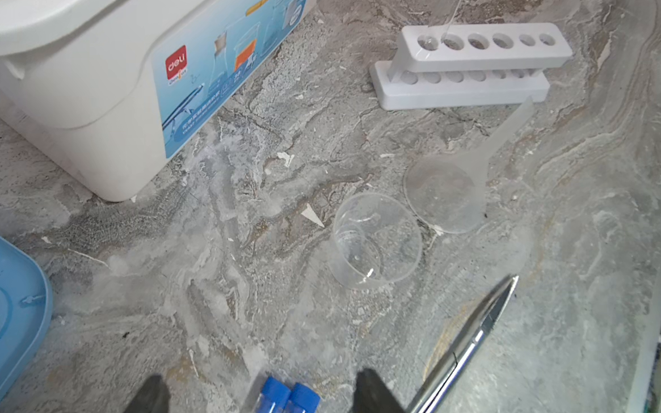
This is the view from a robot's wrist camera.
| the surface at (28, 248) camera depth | 222 mm |
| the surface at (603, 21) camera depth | 464 mm |
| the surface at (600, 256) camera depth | 331 mm |
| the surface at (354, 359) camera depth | 252 mm |
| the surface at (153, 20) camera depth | 152 mm |
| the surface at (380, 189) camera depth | 307 mm |
